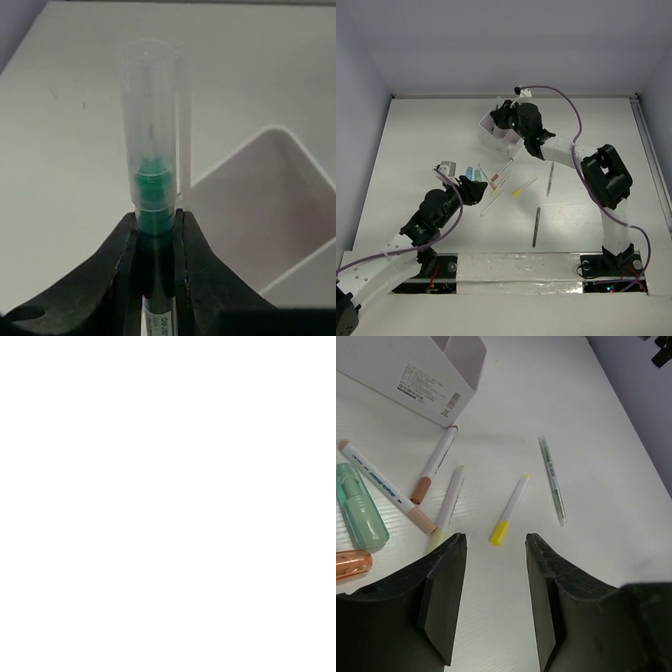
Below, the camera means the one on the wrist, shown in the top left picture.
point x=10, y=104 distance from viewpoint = 22 inches
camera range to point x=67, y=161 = 18 inches
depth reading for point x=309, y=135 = 13 inches
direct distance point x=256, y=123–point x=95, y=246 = 6 inches
